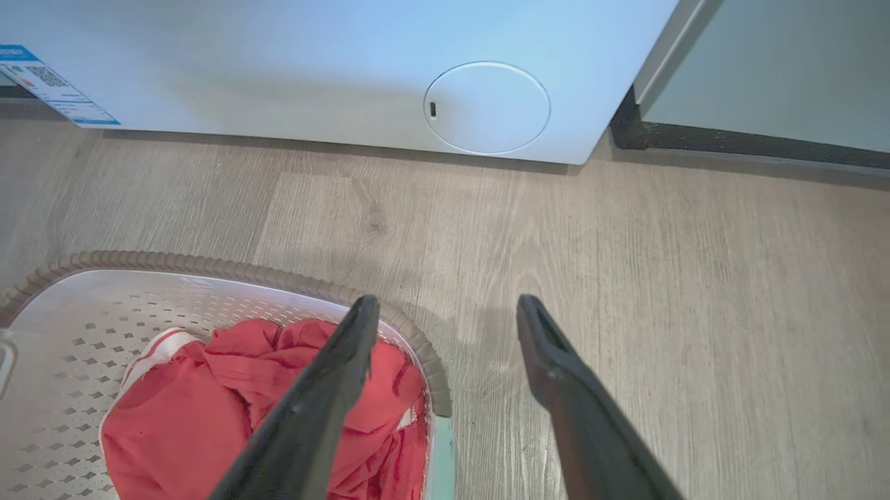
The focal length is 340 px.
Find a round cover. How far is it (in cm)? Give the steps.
Position in the image: (486, 107)
Endpoints: (425, 107), (549, 107)
Apparent size = 549 - 425 = 124 px
True size ≈ 10.7 cm
Depth = focal length × true size / apparent size = 340 × 10.7 / 124 = 29.3 cm
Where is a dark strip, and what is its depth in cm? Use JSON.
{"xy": [750, 139], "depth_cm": 31.5}
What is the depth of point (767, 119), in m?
0.289
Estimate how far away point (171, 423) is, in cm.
25.4
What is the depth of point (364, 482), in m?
0.252
